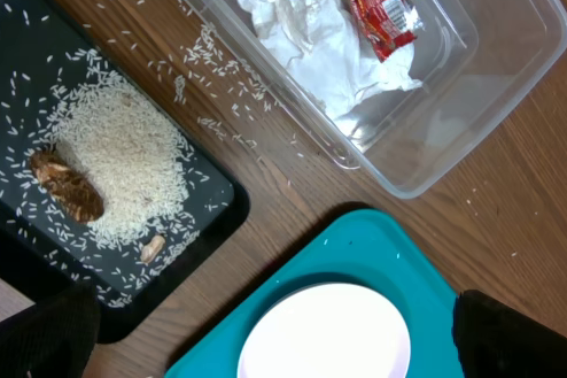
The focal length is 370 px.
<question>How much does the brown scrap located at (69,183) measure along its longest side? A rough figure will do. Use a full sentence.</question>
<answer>The overall length of the brown scrap located at (69,183) works out to 74 millimeters.</answer>
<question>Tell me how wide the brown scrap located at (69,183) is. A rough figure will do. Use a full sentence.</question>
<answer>For the brown scrap located at (69,183), the width is 27 millimeters.</answer>
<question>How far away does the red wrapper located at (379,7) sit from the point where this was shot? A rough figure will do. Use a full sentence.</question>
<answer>The scene depth at the red wrapper located at (379,7) is 312 millimeters.</answer>
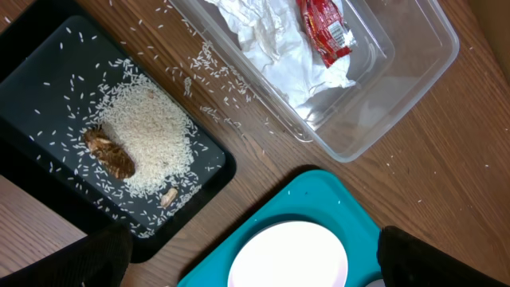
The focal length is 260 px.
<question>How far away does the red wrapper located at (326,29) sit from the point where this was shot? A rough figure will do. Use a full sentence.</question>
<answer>The scene depth at the red wrapper located at (326,29) is 321 millimeters.</answer>
